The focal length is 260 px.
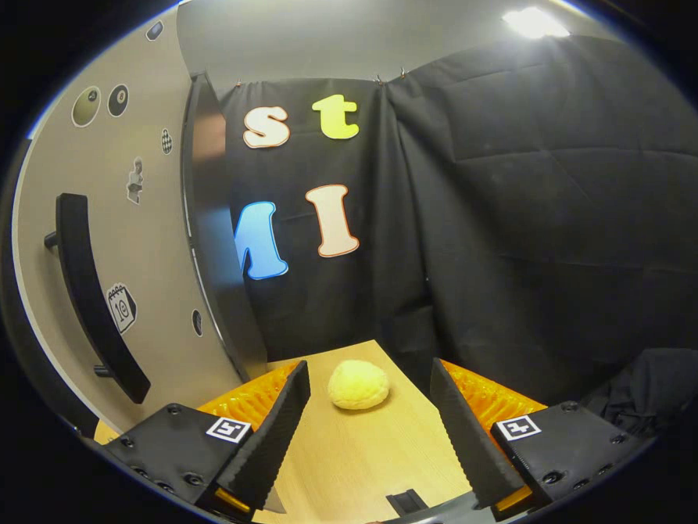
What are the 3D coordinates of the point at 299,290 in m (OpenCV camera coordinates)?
(-0.190, 0.124, 0.938)

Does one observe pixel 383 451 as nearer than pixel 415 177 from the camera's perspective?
Yes

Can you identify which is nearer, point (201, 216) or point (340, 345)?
point (201, 216)

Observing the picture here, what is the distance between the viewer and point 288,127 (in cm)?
88.5

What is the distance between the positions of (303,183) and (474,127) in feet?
2.243

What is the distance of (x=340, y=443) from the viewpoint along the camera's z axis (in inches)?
17.26

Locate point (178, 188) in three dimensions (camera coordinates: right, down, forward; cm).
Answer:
(-28.1, -13.5, 32.1)

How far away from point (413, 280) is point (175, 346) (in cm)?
89.2

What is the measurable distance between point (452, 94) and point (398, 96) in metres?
0.310

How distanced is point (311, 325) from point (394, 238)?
524 millimetres

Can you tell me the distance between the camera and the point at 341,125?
0.955 m

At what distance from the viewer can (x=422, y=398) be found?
1.833 ft

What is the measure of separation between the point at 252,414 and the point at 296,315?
2.914ft

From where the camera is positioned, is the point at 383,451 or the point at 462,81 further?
the point at 462,81

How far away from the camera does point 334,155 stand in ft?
3.138

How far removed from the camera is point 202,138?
0.384 m

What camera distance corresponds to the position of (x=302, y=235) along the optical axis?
0.926m

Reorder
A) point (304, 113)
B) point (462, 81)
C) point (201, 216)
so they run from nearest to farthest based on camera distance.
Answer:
point (201, 216) → point (462, 81) → point (304, 113)

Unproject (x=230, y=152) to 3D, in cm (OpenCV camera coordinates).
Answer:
(-46.2, -47.1, 79.8)

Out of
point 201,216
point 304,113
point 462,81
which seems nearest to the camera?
point 201,216

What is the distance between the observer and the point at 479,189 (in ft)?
2.357

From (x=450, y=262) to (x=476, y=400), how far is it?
0.825m

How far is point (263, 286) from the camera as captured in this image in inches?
34.76
